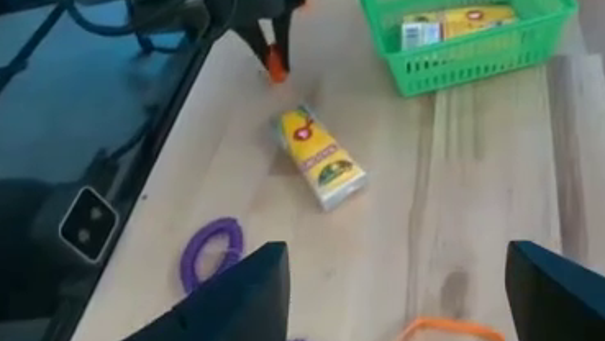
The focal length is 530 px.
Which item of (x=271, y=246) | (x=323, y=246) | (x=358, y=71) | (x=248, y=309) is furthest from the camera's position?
(x=358, y=71)

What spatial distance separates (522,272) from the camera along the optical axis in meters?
0.093

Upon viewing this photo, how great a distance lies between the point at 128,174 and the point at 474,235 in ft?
0.907

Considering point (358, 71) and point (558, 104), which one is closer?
point (558, 104)

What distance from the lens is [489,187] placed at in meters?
0.361

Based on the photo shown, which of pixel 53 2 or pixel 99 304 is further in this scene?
pixel 53 2

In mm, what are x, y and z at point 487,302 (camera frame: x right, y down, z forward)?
(112, 80, 311)

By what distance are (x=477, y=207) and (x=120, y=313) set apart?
25.2cm

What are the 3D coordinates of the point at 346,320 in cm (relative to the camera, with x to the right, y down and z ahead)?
(2.8, 9.2, 32.7)

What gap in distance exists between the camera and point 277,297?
0.092 metres

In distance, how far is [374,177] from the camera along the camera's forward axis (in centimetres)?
39.1

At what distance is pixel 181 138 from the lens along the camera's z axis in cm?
46.9

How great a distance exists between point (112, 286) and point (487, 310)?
0.256 meters

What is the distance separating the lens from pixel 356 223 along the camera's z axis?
37.0 centimetres

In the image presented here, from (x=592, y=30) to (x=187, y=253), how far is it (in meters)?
0.378

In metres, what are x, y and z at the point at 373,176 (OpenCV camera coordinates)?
(0.053, 0.004, 0.393)

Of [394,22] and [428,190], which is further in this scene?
[394,22]

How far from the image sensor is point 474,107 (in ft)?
1.344

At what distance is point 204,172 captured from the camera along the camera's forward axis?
0.435 m

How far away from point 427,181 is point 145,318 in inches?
8.44

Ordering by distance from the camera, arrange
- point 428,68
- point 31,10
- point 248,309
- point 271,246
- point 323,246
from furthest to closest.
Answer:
point 31,10 → point 428,68 → point 323,246 → point 271,246 → point 248,309

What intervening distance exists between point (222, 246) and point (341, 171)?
10.0cm

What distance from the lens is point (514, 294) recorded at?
97 millimetres
